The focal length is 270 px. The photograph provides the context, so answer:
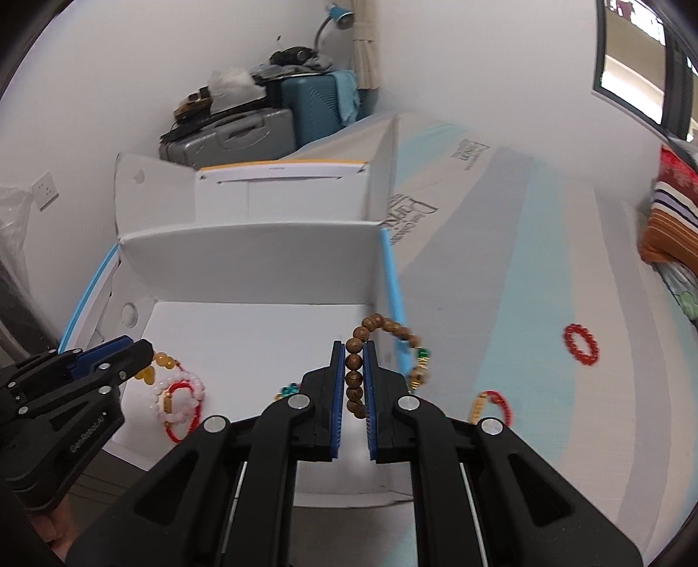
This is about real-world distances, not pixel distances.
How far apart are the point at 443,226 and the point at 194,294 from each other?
1.463 ft

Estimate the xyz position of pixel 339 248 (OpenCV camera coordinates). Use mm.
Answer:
(-17, -36, 275)

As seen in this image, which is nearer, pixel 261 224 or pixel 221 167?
pixel 261 224

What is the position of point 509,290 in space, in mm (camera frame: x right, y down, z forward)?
(240, 10, 374)

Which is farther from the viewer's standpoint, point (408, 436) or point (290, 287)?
point (290, 287)

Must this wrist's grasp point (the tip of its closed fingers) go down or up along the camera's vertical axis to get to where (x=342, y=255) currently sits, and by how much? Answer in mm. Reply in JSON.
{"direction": "up", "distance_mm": 66}

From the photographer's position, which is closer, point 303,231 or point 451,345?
point 303,231

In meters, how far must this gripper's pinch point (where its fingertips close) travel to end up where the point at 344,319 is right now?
0.193

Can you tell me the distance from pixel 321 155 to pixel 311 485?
766 millimetres

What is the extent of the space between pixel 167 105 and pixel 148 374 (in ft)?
3.129

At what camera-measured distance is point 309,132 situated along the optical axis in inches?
35.61

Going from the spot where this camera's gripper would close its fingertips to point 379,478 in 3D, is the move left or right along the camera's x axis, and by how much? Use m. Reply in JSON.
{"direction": "right", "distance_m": 0.020}

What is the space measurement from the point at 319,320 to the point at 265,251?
0.342 ft

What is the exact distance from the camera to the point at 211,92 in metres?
0.601

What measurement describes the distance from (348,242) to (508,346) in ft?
0.777

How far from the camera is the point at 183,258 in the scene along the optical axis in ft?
0.900

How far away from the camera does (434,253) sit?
430mm

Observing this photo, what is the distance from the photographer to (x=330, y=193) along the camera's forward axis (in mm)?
466

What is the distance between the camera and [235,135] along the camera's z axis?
67.7 cm

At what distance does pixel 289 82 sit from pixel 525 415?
1120 mm

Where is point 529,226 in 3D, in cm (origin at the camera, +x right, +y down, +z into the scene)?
(40.6, -13.5, 52.7)

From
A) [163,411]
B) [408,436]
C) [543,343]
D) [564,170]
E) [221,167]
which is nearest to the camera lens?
[408,436]

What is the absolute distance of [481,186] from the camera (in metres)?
0.659

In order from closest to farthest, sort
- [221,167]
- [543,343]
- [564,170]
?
[543,343] < [221,167] < [564,170]

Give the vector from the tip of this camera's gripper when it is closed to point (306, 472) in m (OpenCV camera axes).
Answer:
(-0.046, 0.136, 0.071)

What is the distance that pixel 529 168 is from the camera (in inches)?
30.48

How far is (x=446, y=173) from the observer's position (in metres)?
0.698
